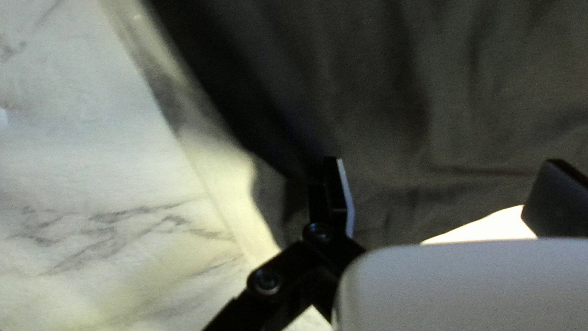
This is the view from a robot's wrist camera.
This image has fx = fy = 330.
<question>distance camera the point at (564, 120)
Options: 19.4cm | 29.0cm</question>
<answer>19.4cm</answer>
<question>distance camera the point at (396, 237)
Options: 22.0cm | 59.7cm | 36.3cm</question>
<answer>22.0cm</answer>
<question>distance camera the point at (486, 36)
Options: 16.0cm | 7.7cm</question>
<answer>16.0cm</answer>
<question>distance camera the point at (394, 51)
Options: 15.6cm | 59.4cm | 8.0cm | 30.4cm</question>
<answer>15.6cm</answer>
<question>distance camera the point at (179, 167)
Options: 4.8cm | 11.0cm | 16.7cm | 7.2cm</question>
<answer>16.7cm</answer>
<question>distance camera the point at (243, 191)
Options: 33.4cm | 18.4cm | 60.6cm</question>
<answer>18.4cm</answer>
